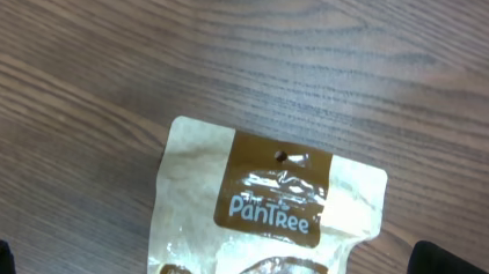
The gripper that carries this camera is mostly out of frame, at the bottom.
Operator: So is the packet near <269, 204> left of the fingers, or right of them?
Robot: right
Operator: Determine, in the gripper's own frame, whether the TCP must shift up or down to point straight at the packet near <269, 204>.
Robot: down
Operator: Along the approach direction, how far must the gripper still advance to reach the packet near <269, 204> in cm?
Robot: 13.0cm
